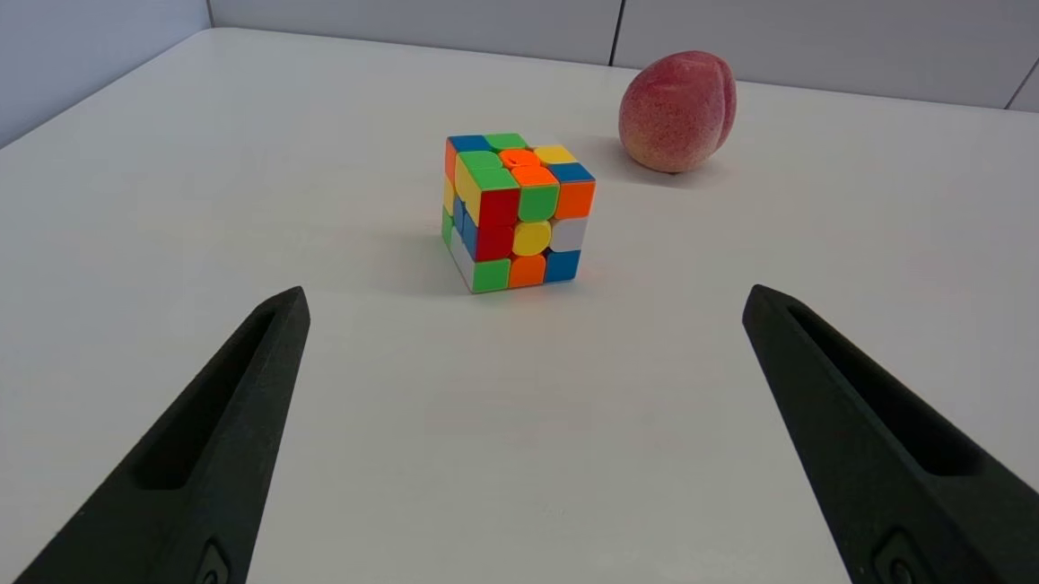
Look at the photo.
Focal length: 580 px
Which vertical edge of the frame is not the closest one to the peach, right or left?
Left
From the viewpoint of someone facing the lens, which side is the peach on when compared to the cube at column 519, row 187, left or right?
Left
